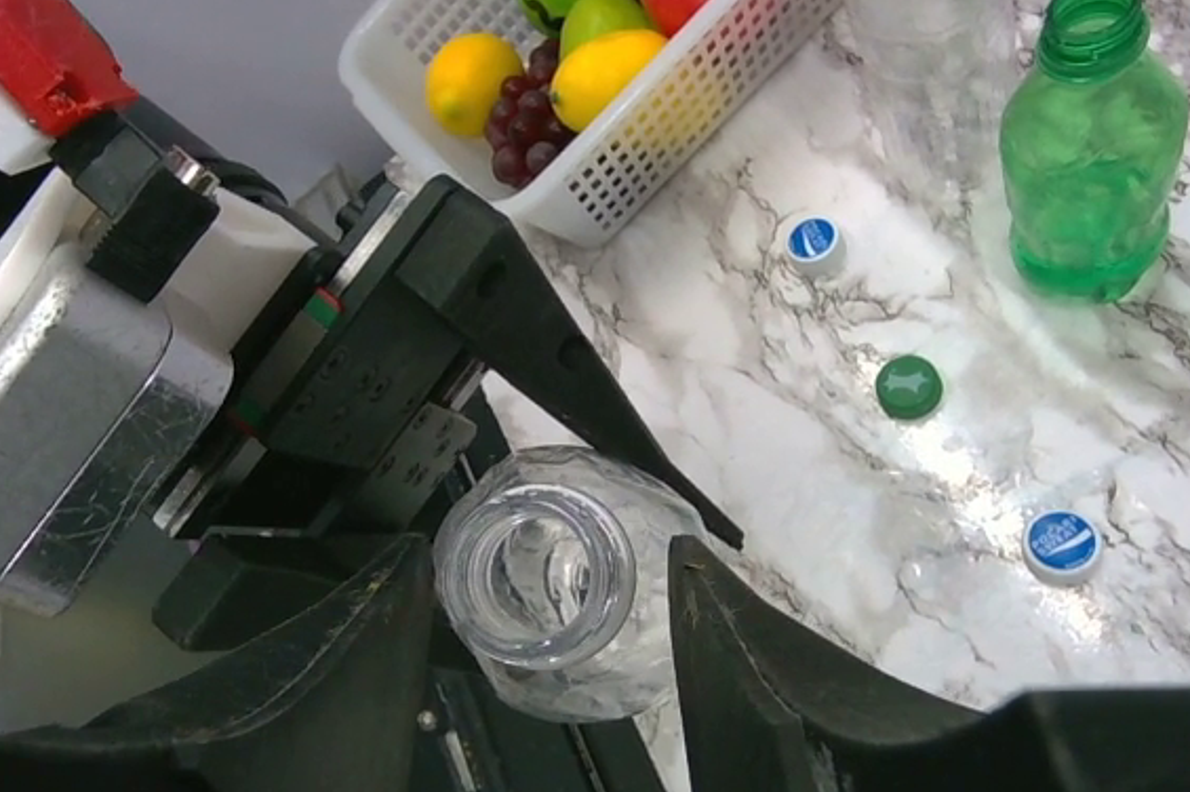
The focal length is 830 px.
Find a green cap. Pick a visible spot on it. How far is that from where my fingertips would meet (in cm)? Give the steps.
Where the fingertips would meet: at (548, 552), depth: about 14.9 cm
Green cap: at (910, 386), depth: about 39.5 cm
Ahead = object depth - fingertip depth = 39.5 - 14.9 = 24.6 cm
Right of the fingertips: about 16.3 cm
Down from the fingertips: about -4.6 cm
Distance = sqrt(ahead^2 + right^2 + down^2) = sqrt(24.6^2 + 16.3^2 + (-4.6)^2) = 29.9 cm
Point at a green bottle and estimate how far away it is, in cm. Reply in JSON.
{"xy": [1094, 144], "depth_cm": 28.8}
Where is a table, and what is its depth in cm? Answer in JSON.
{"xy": [744, 352], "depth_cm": 46.1}
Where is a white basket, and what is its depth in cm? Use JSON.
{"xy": [620, 163], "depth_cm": 47.2}
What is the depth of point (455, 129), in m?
0.58
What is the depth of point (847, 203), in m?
0.46
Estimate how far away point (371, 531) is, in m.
0.21
